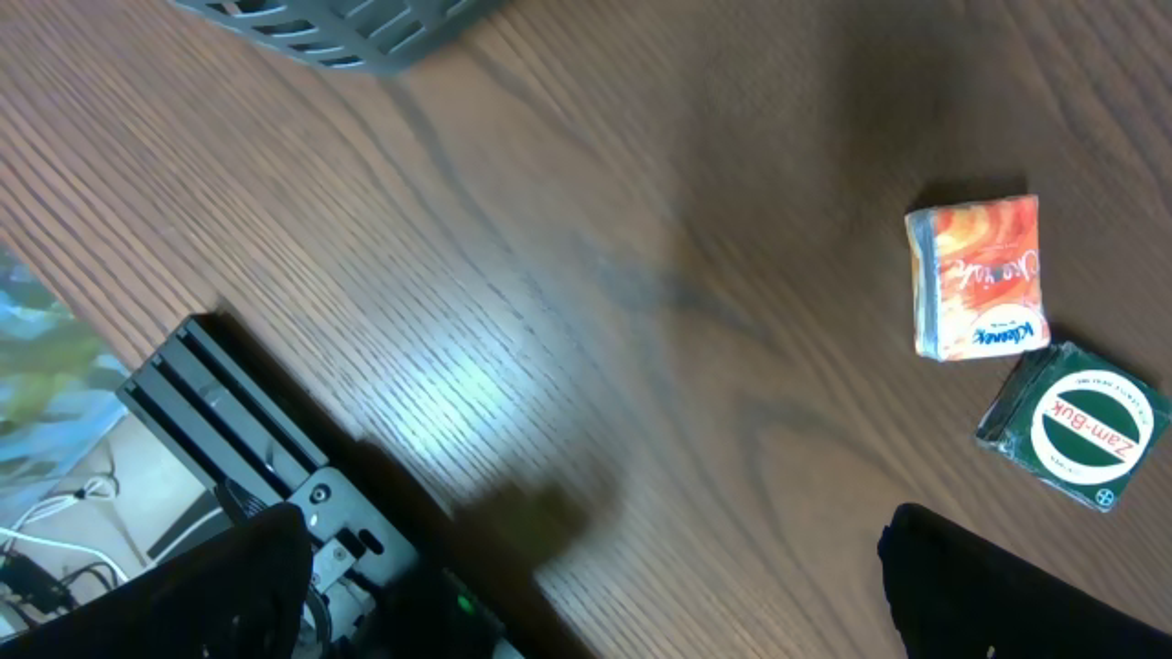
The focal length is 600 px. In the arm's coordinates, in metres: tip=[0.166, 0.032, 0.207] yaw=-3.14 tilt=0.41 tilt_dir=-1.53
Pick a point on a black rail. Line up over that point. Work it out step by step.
Black rail: pixel (275, 476)
Going straight down, the gripper lands at: (593, 374)
Offset right in the picture ~ -0.163 m
Offset up in the picture ~ -0.055 m
Picture right, in the arm's axes = (cos(yaw), sin(yaw)) = (cos(-3.14), sin(-3.14)) = (-1.000, -0.002)
Picture up, in the arm's axes = (-sin(yaw), cos(yaw)) = (0.002, -1.000)
Move = offset right * picture right + offset up * picture up = -0.163 * (-1.000, -0.002) + (-0.055) * (0.002, -1.000) = (0.163, 0.055) m
Goal = tip + move = (0.166, 0.032) + (0.163, 0.055) = (0.329, 0.087) m
Distance to move = sqrt(0.163**2 + 0.055**2) = 0.172 m
Lined up already (within 0.02 m)? 0.172 >= 0.02, so no
